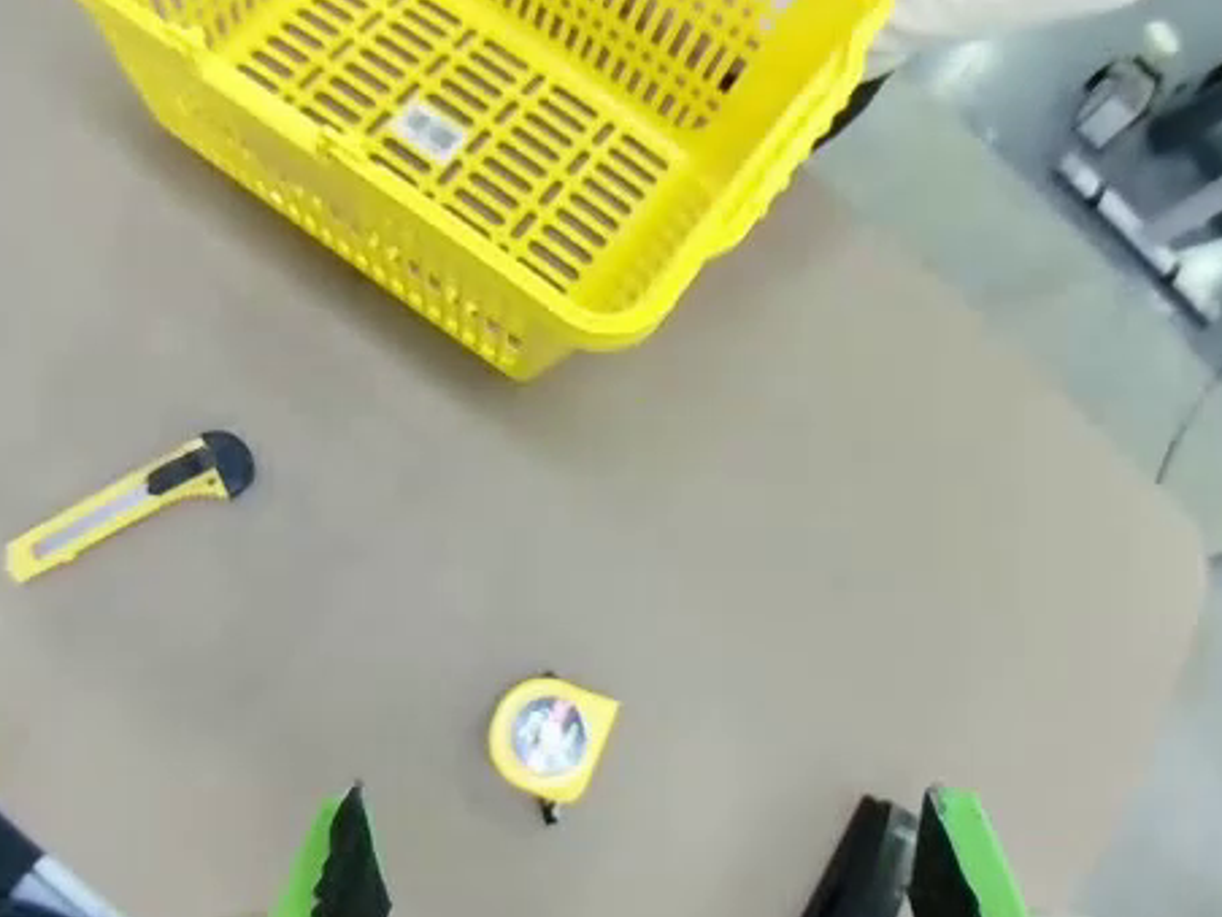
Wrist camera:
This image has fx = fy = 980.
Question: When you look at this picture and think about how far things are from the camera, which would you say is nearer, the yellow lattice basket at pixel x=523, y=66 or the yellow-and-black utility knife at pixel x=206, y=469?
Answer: the yellow-and-black utility knife

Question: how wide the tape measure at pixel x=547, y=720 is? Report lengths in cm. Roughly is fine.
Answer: 6 centimeters

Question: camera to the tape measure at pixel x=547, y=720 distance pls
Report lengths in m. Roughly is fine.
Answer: 0.49 meters

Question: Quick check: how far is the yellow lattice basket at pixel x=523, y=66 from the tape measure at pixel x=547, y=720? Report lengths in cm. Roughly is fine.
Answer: 39 centimeters

